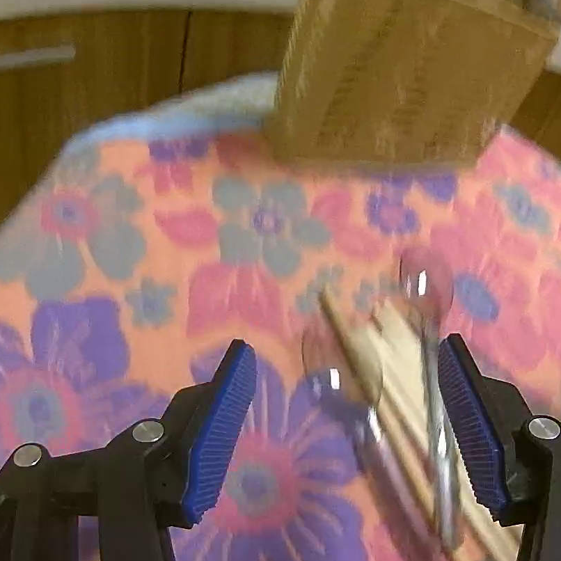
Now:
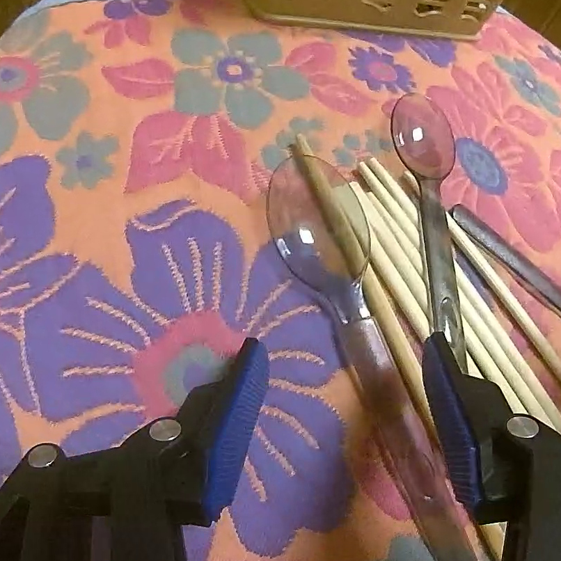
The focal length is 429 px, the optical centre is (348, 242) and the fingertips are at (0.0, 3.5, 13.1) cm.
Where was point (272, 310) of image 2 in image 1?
[308, 432]
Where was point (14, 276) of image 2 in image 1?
[97, 396]
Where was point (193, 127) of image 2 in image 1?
[237, 277]
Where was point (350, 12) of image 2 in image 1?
[365, 156]
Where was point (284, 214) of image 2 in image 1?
[315, 354]
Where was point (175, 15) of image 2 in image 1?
[212, 161]
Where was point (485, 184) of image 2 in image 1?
[480, 313]
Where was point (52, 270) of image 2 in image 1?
[130, 394]
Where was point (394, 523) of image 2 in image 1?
out of view
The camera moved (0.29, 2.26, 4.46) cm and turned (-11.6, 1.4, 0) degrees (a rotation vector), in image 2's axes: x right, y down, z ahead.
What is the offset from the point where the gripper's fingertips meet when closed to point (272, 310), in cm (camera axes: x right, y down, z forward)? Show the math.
Match in image 1: (308, 432)
Lens distortion: too large to triangulate
Estimated depth ≈ 13.9 cm
Right of the camera = (x - centre x) · depth / focal length = (272 - 348) · 13.9 / 429 = -2.5 cm
Down from the camera = (y - centre y) · depth / focal length = (310 - 242) · 13.9 / 429 = 2.2 cm
From the fingertips = (right, down, depth) - fingertips = (-2.5, 2.2, 13.9) - (0.0, 3.5, 13.1) = (-2.5, -1.3, 0.8) cm
Would the fingertips close on that exact spot? maybe
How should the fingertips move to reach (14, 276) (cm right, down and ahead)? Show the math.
Match in image 1: (97, 396)
Lens distortion: too large to triangulate
Estimated depth ≈ 11.1 cm
Right of the camera ≈ -11.1 cm
Down from the camera ≈ 1.1 cm
From the fingertips = (right, down, depth) - fingertips = (-11.1, 1.1, 11.1) - (0.0, 3.5, 13.1) = (-11.1, -2.4, -2.0) cm
Would the fingertips close on that exact spot? no
